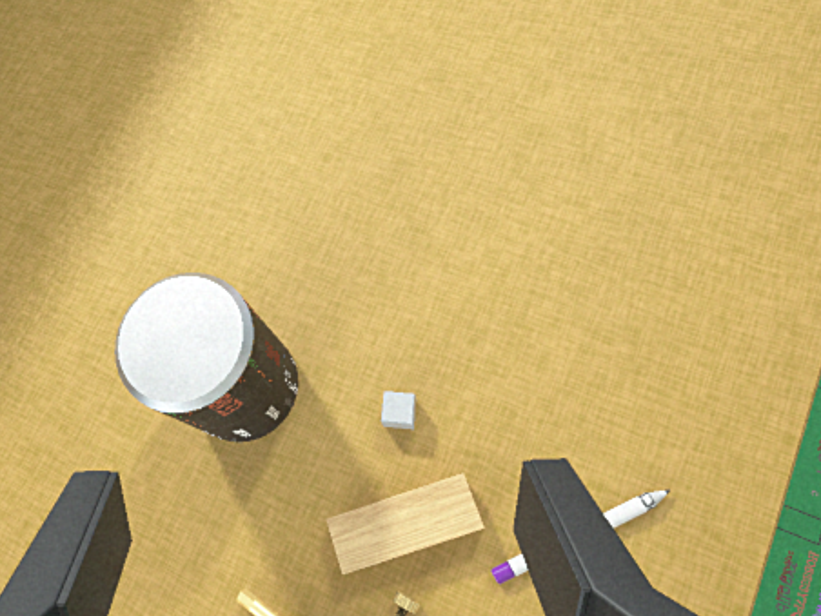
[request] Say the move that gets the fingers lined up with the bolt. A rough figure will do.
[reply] 5 cm right, then 23 cm down
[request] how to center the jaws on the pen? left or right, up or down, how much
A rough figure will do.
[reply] 16 cm right, then 18 cm down
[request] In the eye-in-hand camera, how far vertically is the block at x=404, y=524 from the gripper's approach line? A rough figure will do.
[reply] 19 cm down
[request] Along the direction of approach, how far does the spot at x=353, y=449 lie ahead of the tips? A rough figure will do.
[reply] 24 cm
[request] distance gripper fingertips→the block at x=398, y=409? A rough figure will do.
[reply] 28 cm
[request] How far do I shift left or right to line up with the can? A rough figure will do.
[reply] 5 cm left
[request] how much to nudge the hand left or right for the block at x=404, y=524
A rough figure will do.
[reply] 5 cm right
